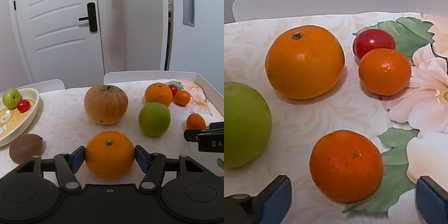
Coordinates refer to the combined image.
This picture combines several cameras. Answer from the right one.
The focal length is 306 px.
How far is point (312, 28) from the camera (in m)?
0.219
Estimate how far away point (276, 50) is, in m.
0.214
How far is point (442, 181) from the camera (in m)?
0.170
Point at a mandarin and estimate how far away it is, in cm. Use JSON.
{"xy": [346, 165], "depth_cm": 15.4}
